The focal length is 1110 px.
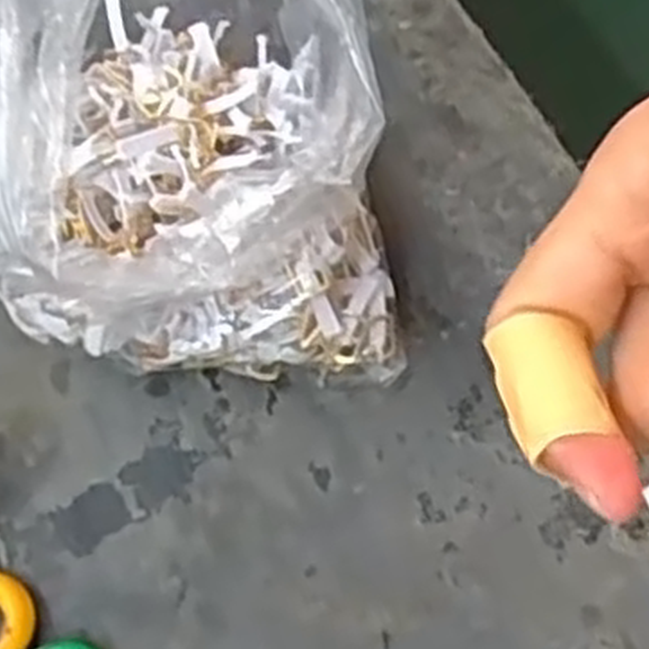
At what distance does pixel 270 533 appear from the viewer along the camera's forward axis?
0.36 m

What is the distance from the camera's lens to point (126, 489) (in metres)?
0.38

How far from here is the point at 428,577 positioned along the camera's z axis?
1.141 feet

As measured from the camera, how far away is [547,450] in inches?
7.12

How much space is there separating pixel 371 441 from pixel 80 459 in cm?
9.7

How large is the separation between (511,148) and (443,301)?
66mm

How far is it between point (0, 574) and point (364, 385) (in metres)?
0.13

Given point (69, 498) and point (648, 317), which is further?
point (69, 498)

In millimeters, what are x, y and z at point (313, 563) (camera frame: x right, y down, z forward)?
(-3, 75, 356)

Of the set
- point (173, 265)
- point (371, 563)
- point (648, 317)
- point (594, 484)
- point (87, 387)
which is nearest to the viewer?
point (594, 484)

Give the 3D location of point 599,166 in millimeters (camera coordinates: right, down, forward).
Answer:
(50, -29, 200)

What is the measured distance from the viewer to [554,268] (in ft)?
0.64

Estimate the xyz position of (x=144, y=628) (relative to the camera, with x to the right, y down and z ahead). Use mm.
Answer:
(-55, 94, 353)

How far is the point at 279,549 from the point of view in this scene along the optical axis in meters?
0.36

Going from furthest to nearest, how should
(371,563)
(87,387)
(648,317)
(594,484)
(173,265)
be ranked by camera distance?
(87,387), (371,563), (173,265), (648,317), (594,484)

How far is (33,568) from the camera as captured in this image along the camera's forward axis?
0.37 metres

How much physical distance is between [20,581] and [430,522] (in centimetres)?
12.9

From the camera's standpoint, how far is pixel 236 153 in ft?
1.22

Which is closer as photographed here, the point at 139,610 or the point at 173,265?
the point at 173,265

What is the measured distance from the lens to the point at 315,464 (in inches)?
14.53

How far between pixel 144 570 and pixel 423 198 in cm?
16.2

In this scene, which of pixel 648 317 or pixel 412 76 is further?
pixel 412 76

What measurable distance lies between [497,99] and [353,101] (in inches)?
3.54
